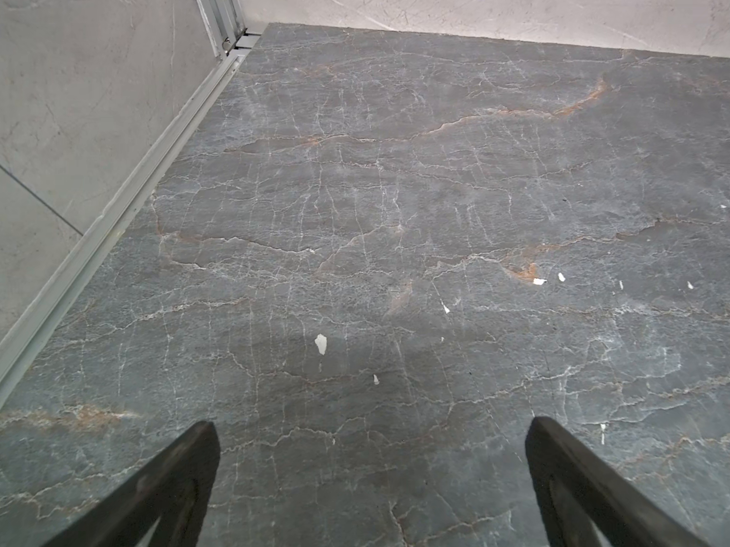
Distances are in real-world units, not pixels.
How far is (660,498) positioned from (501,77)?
0.984ft

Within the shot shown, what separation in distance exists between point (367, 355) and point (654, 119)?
0.972ft

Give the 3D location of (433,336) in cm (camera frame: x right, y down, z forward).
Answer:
(3.7, 3.1, 17.1)

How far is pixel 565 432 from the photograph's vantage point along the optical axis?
0.083m

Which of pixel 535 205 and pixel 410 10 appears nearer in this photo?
pixel 535 205

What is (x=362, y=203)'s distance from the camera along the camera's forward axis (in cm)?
21.8

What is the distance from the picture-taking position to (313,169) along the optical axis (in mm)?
237

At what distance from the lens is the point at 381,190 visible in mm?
224

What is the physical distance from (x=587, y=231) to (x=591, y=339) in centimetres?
7.1

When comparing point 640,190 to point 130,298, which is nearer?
point 130,298

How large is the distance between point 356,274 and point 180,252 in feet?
0.371

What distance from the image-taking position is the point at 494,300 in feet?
0.588

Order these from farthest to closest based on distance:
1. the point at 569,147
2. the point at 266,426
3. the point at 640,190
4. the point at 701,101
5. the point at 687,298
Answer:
1. the point at 701,101
2. the point at 569,147
3. the point at 640,190
4. the point at 687,298
5. the point at 266,426

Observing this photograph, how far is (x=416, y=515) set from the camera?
13.5 centimetres

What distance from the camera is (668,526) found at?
0.058 metres

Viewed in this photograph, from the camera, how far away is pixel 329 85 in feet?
0.949

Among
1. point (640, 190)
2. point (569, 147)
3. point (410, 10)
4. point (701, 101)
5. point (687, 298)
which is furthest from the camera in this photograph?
point (410, 10)

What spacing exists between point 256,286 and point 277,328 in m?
0.030

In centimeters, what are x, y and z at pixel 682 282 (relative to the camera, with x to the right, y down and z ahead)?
(18.5, 0.5, 18.0)

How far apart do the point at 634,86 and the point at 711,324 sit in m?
0.217

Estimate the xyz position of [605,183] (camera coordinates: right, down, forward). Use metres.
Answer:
(0.170, -0.060, 0.219)

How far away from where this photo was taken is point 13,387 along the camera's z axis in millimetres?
168
